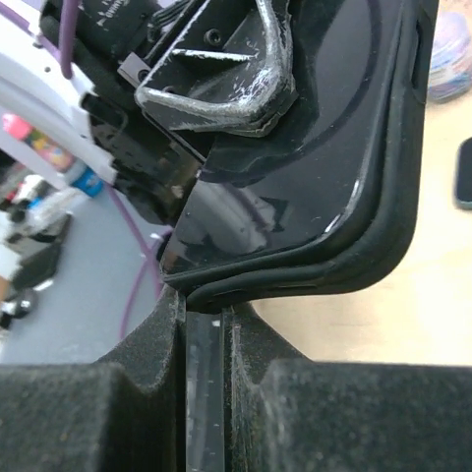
Q: how far to the black phone case at (x=352, y=267) from the fingertips
Use m. Number only.
A: 0.078
